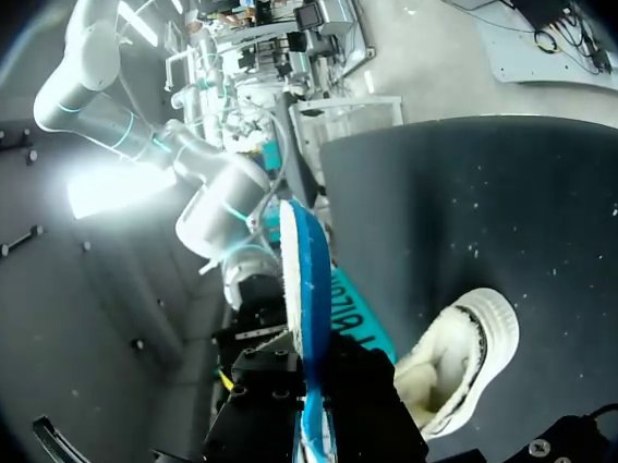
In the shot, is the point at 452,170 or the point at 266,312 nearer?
the point at 452,170

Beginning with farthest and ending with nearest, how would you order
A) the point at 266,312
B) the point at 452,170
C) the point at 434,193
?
1. the point at 266,312
2. the point at 434,193
3. the point at 452,170

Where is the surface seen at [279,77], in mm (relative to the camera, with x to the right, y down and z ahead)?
(-491, -2587, 3223)

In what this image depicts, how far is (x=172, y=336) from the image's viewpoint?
299.6 centimetres

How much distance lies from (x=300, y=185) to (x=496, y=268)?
1.326m

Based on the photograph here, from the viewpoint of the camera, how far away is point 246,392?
0.064 meters

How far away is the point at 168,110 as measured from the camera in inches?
137.70

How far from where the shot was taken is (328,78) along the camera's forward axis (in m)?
2.117

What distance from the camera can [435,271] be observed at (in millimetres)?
241

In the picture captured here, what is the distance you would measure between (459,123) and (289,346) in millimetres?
208

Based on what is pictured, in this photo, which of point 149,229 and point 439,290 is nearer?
point 439,290

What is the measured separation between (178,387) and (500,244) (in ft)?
13.081

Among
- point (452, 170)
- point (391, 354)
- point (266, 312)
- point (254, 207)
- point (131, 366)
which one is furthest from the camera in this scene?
point (131, 366)

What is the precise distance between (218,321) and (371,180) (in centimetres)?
445.6

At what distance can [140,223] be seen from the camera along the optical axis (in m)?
2.901

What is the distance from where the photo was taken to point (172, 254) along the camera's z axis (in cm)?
394.1

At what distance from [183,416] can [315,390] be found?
11.970 feet

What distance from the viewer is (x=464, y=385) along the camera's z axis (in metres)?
0.120

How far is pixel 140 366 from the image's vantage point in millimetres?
2156

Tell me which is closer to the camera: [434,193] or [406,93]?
[434,193]

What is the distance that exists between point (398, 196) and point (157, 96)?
16.165ft

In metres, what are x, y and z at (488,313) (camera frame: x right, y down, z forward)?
(0.139, 0.060, 0.129)

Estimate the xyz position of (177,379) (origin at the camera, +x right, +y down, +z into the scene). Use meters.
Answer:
(-2.109, 2.293, 2.638)
